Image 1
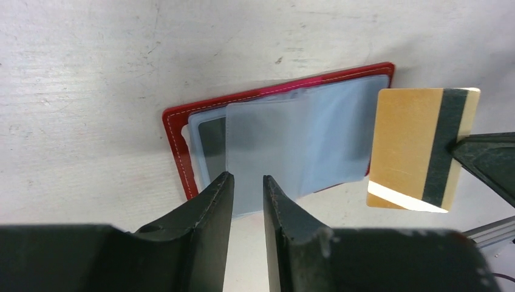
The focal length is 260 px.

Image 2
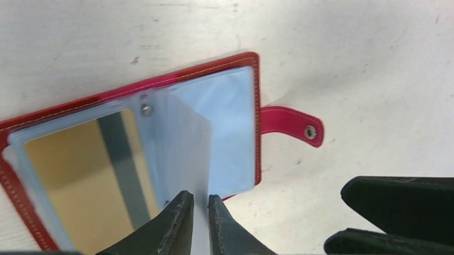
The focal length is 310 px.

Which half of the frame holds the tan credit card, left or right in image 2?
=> left
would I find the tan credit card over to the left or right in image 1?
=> right
